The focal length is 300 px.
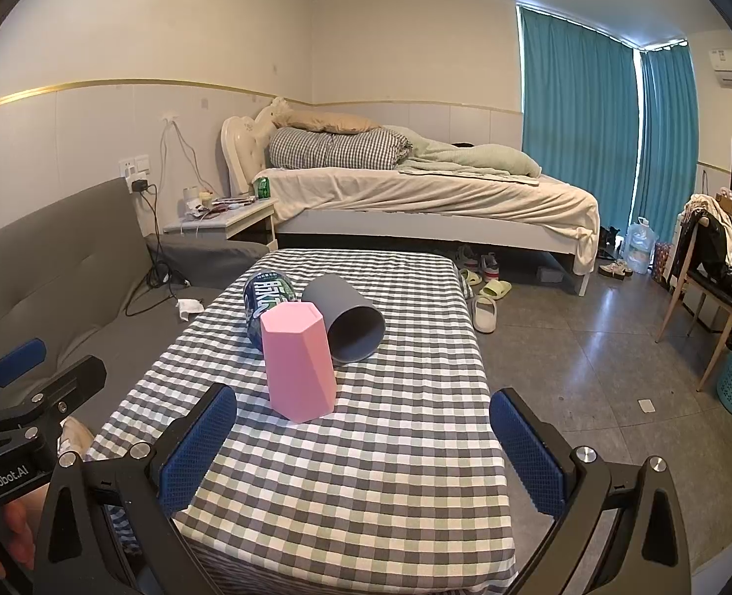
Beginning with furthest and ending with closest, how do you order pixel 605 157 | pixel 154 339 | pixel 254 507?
1. pixel 605 157
2. pixel 154 339
3. pixel 254 507

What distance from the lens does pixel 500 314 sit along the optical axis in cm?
135.8

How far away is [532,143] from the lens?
2.398 m

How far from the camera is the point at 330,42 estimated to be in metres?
2.256

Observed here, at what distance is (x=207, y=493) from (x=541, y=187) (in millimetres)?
1722

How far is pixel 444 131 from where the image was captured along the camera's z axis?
8.283 ft

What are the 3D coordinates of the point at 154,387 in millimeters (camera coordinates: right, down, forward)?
(-246, 104, 279)

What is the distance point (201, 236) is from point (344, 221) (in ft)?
2.426

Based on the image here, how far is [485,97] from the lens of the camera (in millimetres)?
2302

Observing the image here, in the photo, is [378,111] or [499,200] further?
[378,111]

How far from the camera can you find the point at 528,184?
1357 mm

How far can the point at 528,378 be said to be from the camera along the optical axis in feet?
3.194

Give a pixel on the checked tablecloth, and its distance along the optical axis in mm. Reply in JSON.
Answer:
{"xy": [365, 461], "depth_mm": 222}

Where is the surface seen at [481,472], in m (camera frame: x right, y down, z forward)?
(0.094, 0.141, 0.204)

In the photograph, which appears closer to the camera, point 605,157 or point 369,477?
point 369,477

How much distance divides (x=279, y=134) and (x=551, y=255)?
6.682ft

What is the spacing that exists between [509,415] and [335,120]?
1.981 meters

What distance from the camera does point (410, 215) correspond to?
1.496 meters
